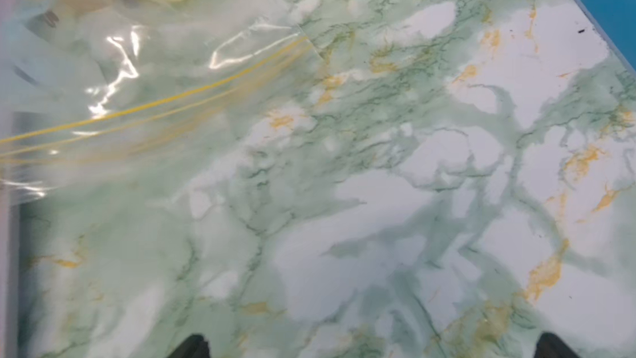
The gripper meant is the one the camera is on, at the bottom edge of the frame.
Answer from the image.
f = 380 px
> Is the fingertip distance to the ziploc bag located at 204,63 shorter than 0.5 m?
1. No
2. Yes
2
